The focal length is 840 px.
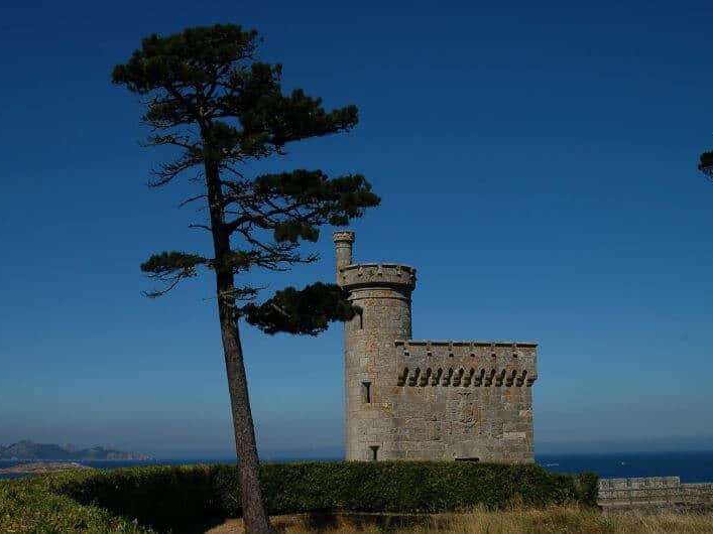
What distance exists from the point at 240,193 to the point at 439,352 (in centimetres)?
1339

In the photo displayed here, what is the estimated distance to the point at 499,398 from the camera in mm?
31081

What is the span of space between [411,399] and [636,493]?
8.67 metres

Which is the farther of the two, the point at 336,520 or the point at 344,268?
the point at 344,268

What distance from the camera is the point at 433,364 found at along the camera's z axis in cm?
3024

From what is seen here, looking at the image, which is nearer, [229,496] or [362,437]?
[229,496]

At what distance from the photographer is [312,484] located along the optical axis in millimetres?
26426

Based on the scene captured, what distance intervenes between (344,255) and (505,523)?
1518 cm

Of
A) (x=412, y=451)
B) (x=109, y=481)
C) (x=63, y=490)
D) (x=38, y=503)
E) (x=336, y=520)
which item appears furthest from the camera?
(x=412, y=451)

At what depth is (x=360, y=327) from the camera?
3016 centimetres

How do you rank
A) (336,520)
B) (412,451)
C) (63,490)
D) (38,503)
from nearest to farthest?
(38,503) → (63,490) → (336,520) → (412,451)

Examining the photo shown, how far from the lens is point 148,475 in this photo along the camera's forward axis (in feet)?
72.0

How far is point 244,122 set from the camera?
18.7 meters

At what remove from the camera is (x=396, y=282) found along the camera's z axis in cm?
3005

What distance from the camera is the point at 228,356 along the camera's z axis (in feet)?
62.3

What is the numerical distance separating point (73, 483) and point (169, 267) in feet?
15.7

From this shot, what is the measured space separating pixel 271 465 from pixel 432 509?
5263 mm

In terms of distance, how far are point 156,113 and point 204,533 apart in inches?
444

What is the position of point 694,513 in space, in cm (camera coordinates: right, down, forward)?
(771, 562, 1916)

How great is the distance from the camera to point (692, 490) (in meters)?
30.3

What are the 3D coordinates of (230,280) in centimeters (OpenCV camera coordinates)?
(-290, 31, 1926)

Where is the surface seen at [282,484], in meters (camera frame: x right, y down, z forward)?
(-2.31, 6.82, 26.25)
